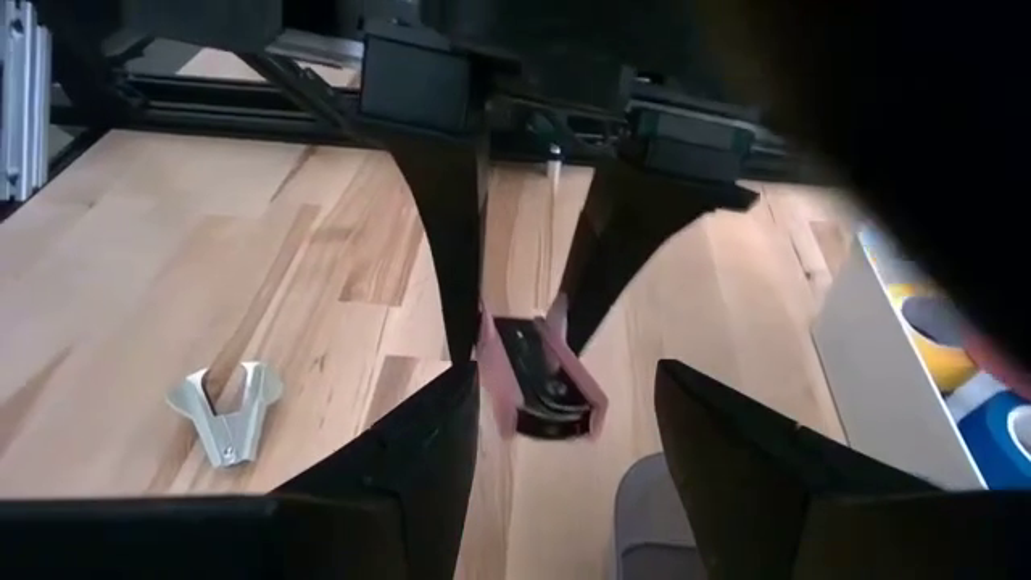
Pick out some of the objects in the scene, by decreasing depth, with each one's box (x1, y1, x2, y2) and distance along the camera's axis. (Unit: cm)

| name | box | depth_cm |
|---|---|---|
| yellow tape roll | [888, 284, 976, 393] | 27.7 |
| silver metal staple remover | [168, 361, 284, 467] | 27.1 |
| white box | [812, 229, 986, 490] | 25.9 |
| gray rounded object | [612, 453, 707, 580] | 25.8 |
| blue tape roll | [959, 392, 1031, 490] | 25.1 |

